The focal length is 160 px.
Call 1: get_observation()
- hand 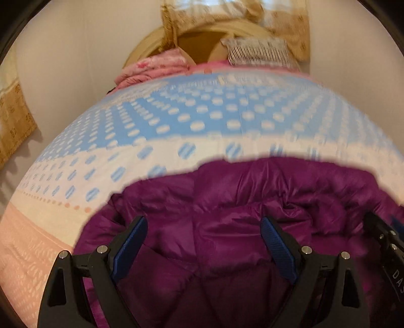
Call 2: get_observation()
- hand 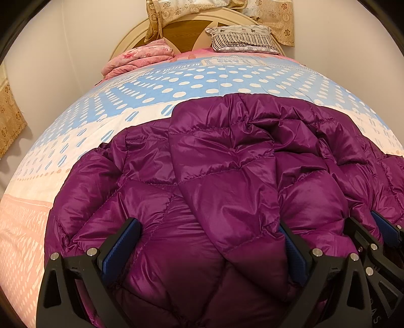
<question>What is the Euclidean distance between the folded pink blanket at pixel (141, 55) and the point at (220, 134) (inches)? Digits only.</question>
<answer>44.3</answer>
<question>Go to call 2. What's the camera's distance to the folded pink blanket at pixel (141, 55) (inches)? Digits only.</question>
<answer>31.0</answer>
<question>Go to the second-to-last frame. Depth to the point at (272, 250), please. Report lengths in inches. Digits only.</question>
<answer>3.2</answer>
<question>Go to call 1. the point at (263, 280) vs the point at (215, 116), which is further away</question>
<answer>point at (215, 116)</answer>
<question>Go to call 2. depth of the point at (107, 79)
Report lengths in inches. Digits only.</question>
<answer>32.3</answer>
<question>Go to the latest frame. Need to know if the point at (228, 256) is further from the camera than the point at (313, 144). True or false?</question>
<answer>False</answer>
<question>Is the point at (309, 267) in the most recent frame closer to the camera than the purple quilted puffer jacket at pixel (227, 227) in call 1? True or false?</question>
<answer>True</answer>
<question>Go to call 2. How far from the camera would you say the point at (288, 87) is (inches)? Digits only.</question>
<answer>11.7</answer>
